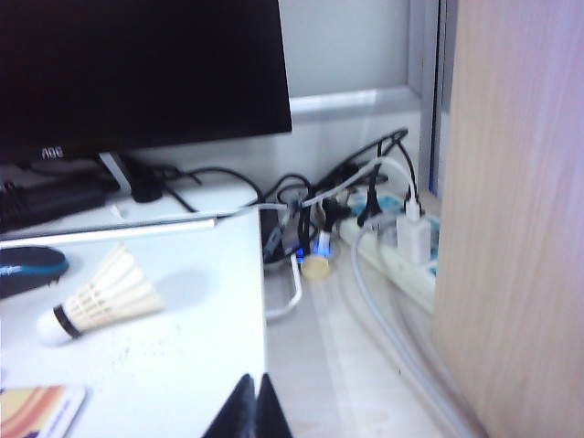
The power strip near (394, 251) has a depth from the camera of 437mm.
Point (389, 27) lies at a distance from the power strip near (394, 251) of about 330mm.
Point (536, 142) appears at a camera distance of 189mm.
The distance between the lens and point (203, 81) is 458mm.
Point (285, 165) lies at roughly 615mm from the camera.
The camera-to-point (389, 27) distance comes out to 575mm.
